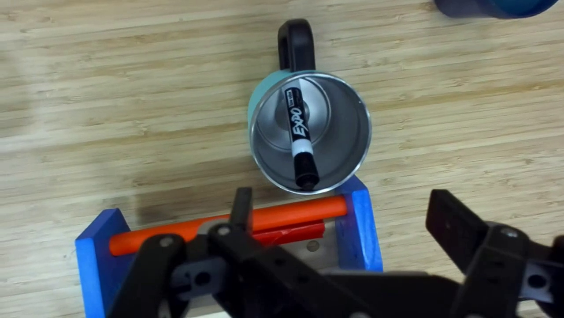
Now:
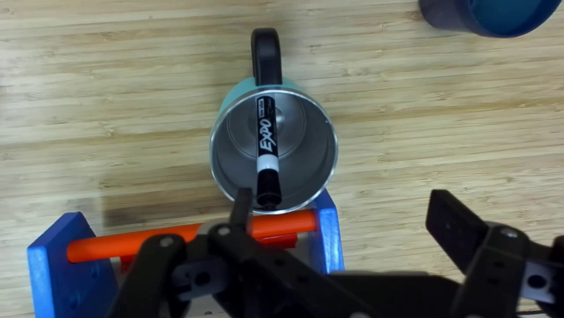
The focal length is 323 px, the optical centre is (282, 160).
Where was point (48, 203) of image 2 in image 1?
[84, 203]
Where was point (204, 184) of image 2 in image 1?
[233, 178]
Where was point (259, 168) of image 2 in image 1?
[294, 152]
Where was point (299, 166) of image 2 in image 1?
[329, 152]
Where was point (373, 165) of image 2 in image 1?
[395, 153]
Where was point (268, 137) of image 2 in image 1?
[300, 123]
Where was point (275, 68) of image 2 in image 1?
[308, 55]
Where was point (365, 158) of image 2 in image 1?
[386, 146]
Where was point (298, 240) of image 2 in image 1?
[325, 228]
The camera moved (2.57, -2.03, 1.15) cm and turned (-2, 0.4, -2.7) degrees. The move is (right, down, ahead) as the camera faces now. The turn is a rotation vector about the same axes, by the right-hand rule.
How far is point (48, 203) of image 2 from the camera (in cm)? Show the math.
Match in image 1: (84, 203)
Lens distortion: small
With the camera's turn undone = (84, 203) rotated by (2, -0.4, 2.7) degrees = (80, 182)
Shift in x = 80 - 48 = 32 px
Pixels from centre = 80 - 282 = -202 px
Depth = (focal length · move right - pixels from centre · move ahead) / shift = (323 · 2.57 - (-202) · 1.15) / 32 = (830.11 - (-232.3)) / 32 = 1062.41 / 32 = 33.2 cm
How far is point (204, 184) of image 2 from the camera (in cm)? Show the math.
Match in image 1: (233, 178)
Lens distortion: small
With the camera's turn undone = (233, 178) rotated by (2, -0.4, 2.7) degrees = (230, 164)
Shift in x = 230 - 204 = 26 px
Pixels from centre = 230 - 282 = -52 px
Depth = (focal length · move right - pixels from centre · move ahead) / shift = (323 · 2.57 - (-52) · 1.15) / 26 = (830.11 - (-59.8)) / 26 = 889.91 / 26 = 34.2 cm
